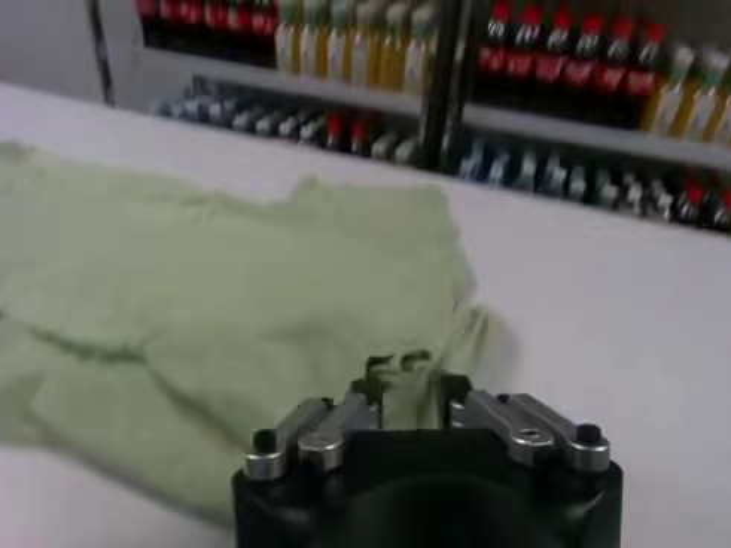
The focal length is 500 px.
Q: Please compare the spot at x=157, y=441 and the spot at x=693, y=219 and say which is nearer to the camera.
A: The spot at x=157, y=441 is nearer the lens.
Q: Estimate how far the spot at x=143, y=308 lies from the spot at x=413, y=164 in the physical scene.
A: My estimate is 1.113 m.
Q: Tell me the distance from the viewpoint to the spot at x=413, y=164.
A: 1.391 m from the camera.
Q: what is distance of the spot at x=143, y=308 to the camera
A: 0.372 m.
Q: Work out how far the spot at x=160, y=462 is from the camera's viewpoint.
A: The spot at x=160, y=462 sits about 0.277 m away.
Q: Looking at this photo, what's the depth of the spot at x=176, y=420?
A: Around 0.300 m.
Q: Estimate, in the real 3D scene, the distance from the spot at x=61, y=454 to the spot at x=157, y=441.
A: Straight line: 0.051 m.
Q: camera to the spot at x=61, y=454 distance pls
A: Roughly 0.285 m from the viewpoint.
